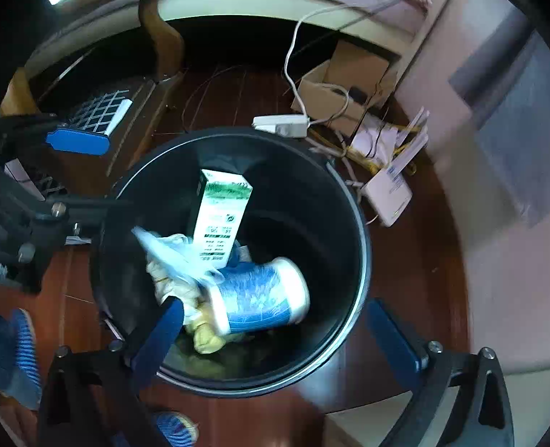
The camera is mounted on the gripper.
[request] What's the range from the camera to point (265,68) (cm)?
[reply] 72cm
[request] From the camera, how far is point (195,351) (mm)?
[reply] 188mm
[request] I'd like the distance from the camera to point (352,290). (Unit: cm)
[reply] 16cm
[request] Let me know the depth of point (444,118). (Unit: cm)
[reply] 44cm
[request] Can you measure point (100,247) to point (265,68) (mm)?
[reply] 864mm
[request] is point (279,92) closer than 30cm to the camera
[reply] no
